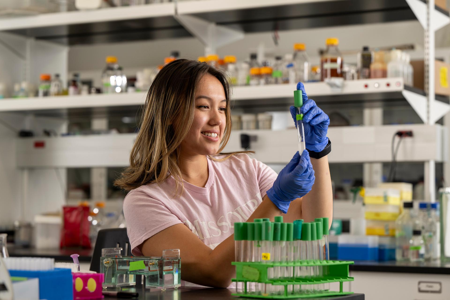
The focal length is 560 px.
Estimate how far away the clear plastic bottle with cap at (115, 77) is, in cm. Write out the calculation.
Edge pixels: (113, 56), (113, 92)
Actual span: about 20.9 cm
Span in the image = 92 - 56 = 36 px
Depth = focal length * actual span / span in the image = 560 * 20.9 / 36 = 325.1 cm
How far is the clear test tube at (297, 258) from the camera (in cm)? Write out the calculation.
Edge pixels: (298, 219), (294, 289)
Actual span: about 14.3 cm
Span in the image = sqrt((298 - 294)^2 + (289 - 219)^2) = 70 px
Depth = focal length * actual span / span in the image = 560 * 14.3 / 70 = 114.4 cm
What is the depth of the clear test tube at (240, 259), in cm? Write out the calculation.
Edge pixels: (238, 222), (241, 290)
Actual span: about 14.1 cm
Span in the image = sqrt((241 - 238)^2 + (290 - 222)^2) = 68 px
Depth = focal length * actual span / span in the image = 560 * 14.1 / 68 = 116.1 cm
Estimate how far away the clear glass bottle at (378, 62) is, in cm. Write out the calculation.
Edge pixels: (378, 50), (378, 78)
Actual span: about 13.2 cm
Span in the image = 78 - 50 = 28 px
Depth = focal length * actual span / span in the image = 560 * 13.2 / 28 = 264.0 cm
